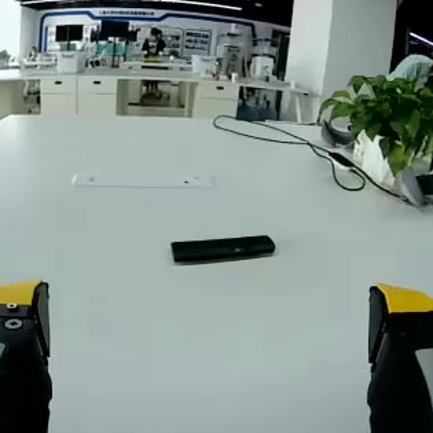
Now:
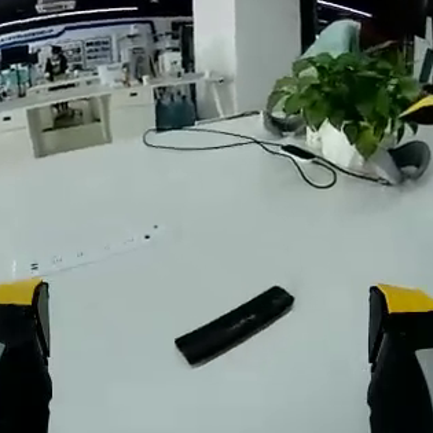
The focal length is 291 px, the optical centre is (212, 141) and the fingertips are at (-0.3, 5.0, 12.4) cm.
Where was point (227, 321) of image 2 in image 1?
[216, 244]
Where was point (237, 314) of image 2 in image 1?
[225, 242]
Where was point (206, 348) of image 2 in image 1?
[192, 256]
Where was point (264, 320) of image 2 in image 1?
[246, 254]
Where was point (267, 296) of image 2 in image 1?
[254, 239]
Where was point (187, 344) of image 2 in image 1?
[179, 248]
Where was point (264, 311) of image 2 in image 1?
[248, 248]
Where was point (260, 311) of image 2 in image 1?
[244, 247]
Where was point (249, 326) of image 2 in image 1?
[232, 254]
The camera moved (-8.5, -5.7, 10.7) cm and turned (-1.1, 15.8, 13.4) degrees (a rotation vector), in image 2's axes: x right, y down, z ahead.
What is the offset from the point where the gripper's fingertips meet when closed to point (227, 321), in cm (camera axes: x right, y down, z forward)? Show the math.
Same point in image 1: (216, 244)
Lens distortion: too large to triangulate
Depth ≈ 28.4 cm
Right of the camera ≈ 1.8 cm
Down from the camera ≈ 20.4 cm
Offset = (right, down, depth) - fingertips = (1.8, 20.4, 28.4) - (-0.3, 5.0, 12.4) = (2.1, 15.4, 16.0) cm
Would the fingertips close on that exact spot? no
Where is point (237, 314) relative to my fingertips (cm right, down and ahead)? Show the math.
Same point in image 1: (225, 242)
Lens distortion: too large to triangulate
Depth ≈ 29.4 cm
Right of the camera ≈ 2.9 cm
Down from the camera ≈ 20.0 cm
Offset = (right, down, depth) - fingertips = (2.9, 20.0, 29.4) - (-0.3, 5.0, 12.4) = (3.2, 15.0, 17.0) cm
Would the fingertips close on that exact spot? no
